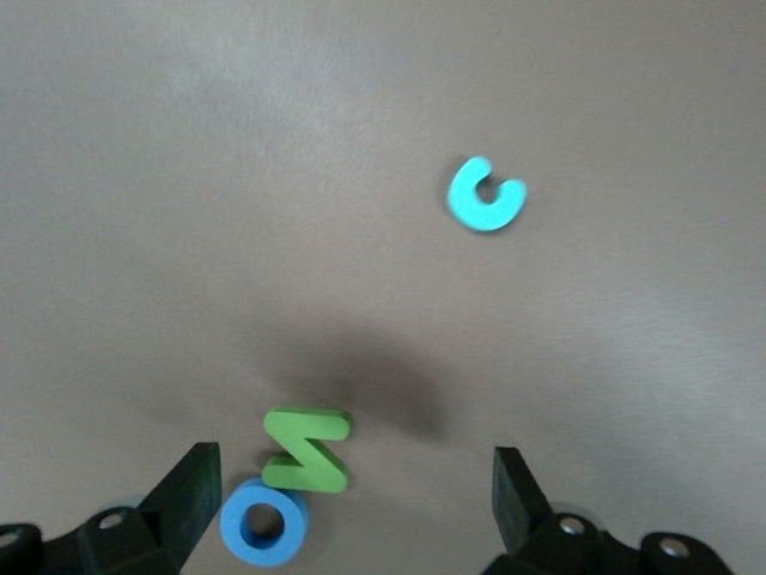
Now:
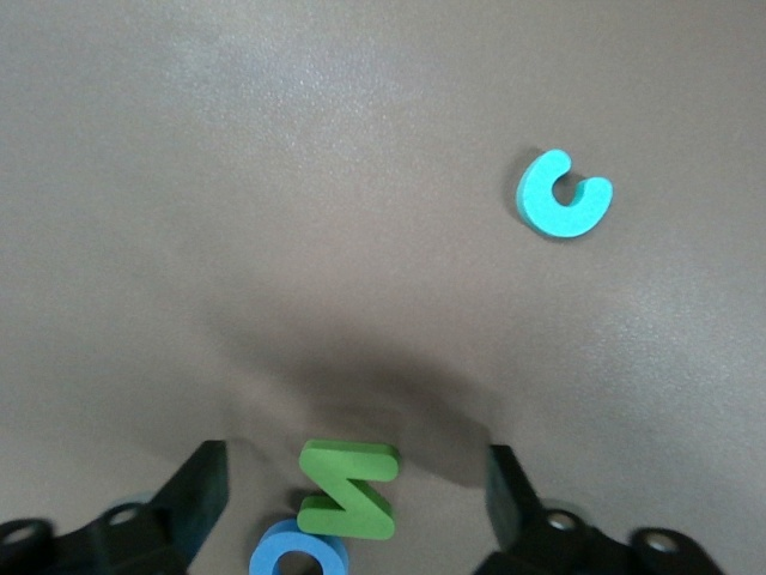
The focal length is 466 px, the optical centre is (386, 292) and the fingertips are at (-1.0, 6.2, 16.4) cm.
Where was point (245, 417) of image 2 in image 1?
[223, 389]
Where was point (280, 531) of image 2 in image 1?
[247, 485]
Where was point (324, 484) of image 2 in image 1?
[285, 443]
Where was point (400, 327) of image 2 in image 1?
[353, 308]
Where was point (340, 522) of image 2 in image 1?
[299, 477]
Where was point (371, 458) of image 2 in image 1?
[326, 420]
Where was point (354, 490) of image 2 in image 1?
[311, 448]
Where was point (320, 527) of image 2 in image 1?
[281, 482]
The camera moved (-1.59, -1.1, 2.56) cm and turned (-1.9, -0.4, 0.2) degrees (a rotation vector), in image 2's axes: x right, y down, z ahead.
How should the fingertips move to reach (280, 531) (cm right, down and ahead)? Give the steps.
Same point in image 1: (247, 485)
Lens distortion: small
Without the rotation = (247, 485) rotated by (1.9, 0.4, -0.2) degrees = (253, 467)
Disparity in y = 467 - 531 = -64 px
Pixels from centre = 467 - 292 = 175 px
Depth = (focal length * move down - pixels from centre * move ahead) / disparity = (466 * (-1.1) - 175 * 2.56) / (-64) = (-512.6 - 448) / (-64) = -960.6 / (-64) = 15.0 cm
Right of the camera = (x - centre x) * depth / focal length = (280 - 386) * 15.0 / 466 = -3.4 cm
Down from the camera = (y - centre y) * depth / focal length = (531 - 292) * 15.0 / 466 = 7.7 cm
Offset = (right, down, depth) - fingertips = (-3.4, 7.7, 15.0) - (-1.0, 6.2, 16.4) = (-2.4, 1.5, -1.4) cm
Between the fingers? maybe
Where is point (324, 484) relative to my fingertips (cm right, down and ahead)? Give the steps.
Same point in image 1: (285, 443)
Lens distortion: small
Without the rotation = (285, 443) rotated by (1.9, 0.4, -0.2) degrees = (290, 426)
Disparity in y = 426 - 484 = -58 px
Pixels from centre = 426 - 292 = 134 px
Depth = (focal length * move down - pixels from centre * move ahead) / disparity = (466 * (-1.1) - 134 * 2.56) / (-58) = (-512.6 - 343.04) / (-58) = -855.64 / (-58) = 14.8 cm
Right of the camera = (x - centre x) * depth / focal length = (324 - 386) * 14.8 / 466 = -2.0 cm
Down from the camera = (y - centre y) * depth / focal length = (484 - 292) * 14.8 / 466 = 6.1 cm
Offset = (right, down, depth) - fingertips = (-2.0, 6.1, 14.8) - (-1.0, 6.2, 16.4) = (-1.0, -0.1, -1.6) cm
Between the fingers? yes
